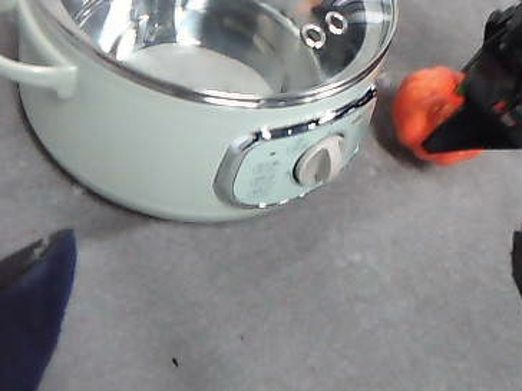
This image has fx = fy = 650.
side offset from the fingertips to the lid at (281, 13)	left: 1.2 cm
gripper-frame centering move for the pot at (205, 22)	left: 7.5 cm, then down: 4.4 cm
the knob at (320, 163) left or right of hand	right
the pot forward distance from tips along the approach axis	41.3 cm
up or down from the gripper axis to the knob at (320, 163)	down
